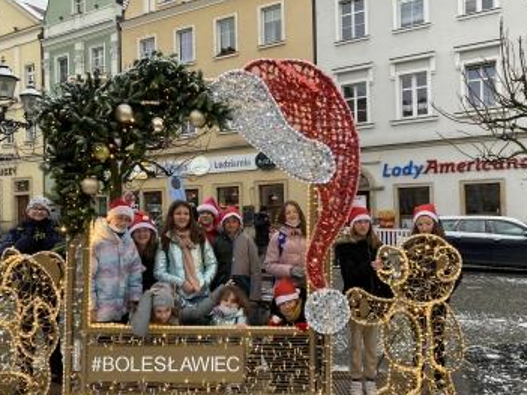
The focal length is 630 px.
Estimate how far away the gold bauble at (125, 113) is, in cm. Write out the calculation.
Edges: (124, 103), (124, 123)
Physical size ≈ 14.8 cm
Size in pixels = 123 - 103 = 20 px
Distance from the camera = focal length · physical size / size in pixels = 630 · 14.8 / 20 = 466.2 cm
